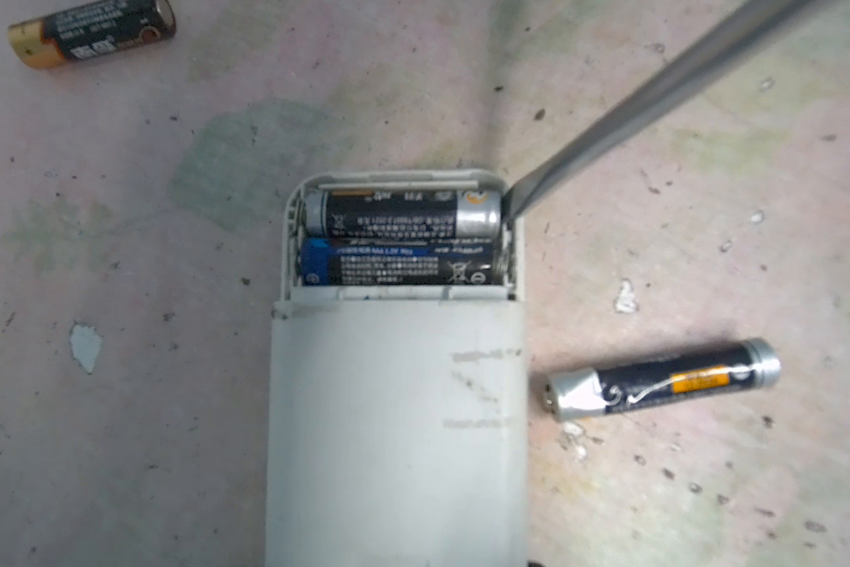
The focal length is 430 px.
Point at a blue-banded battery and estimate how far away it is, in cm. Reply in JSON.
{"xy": [336, 260], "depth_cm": 9.5}
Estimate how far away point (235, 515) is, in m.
0.11
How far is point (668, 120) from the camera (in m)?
0.10
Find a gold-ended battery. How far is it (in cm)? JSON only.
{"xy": [117, 23], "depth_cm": 11.3}
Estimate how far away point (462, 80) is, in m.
0.11
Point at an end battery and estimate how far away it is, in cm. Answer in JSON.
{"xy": [589, 391], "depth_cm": 9.0}
